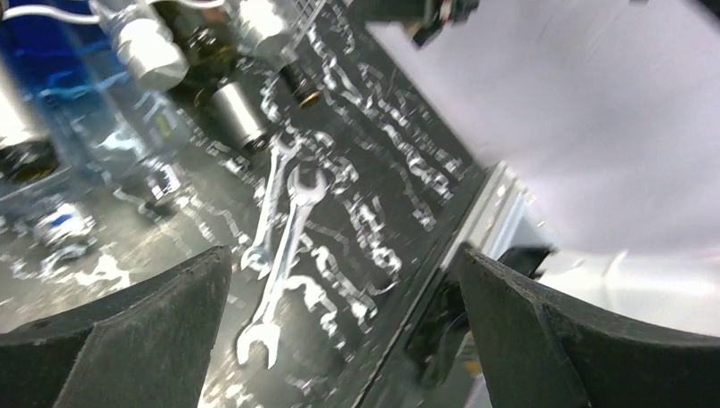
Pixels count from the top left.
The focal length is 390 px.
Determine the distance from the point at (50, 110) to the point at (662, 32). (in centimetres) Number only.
63.6

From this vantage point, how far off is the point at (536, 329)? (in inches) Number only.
3.6

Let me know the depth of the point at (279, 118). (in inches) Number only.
18.2

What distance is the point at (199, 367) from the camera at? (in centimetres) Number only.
11.9

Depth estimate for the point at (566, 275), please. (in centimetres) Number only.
37.7

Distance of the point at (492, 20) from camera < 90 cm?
yes

